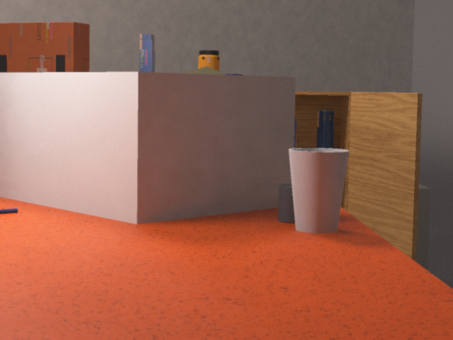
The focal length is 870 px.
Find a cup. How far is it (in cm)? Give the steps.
Position in the image: (317, 188)
Edges: (292, 190), (342, 190)
Apparent size = 342 − 292 = 50 px
True size ≈ 5.4 cm
Depth = focal length × true size ÷ apparent size = 870 × 5.4 ÷ 50 = 94.0 cm
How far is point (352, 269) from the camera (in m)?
0.745
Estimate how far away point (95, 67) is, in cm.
457.3
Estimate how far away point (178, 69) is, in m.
4.945
